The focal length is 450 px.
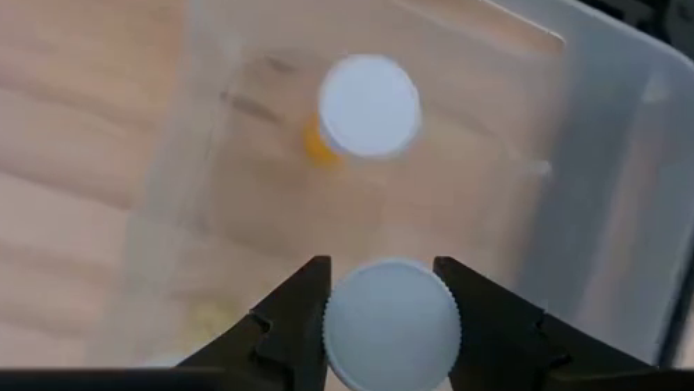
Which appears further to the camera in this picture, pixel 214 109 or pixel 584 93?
pixel 584 93

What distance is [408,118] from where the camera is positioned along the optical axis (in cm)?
12.2

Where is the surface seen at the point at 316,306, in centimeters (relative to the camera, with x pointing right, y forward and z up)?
(-0.5, 7.9, -2.0)

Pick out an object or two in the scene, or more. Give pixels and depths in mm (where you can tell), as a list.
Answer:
- clear plastic bin (626, 180)
- round white cap (390, 333): 86 mm

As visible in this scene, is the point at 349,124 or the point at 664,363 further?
the point at 664,363

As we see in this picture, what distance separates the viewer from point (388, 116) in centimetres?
12.1

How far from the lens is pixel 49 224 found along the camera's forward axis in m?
0.163

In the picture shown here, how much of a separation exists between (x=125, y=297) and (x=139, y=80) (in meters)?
0.081

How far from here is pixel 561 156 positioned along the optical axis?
0.202m

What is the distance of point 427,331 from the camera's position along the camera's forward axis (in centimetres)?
8.6

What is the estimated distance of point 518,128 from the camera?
0.650 ft

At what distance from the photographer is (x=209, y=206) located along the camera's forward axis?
0.173 m

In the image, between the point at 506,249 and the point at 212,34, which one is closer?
the point at 212,34

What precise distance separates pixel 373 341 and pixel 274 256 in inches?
3.93

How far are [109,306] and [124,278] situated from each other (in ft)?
0.039

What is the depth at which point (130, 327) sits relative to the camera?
0.556 ft

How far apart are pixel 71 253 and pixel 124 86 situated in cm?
6.5

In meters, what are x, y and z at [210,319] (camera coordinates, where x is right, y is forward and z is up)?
(-0.053, 0.175, -0.048)
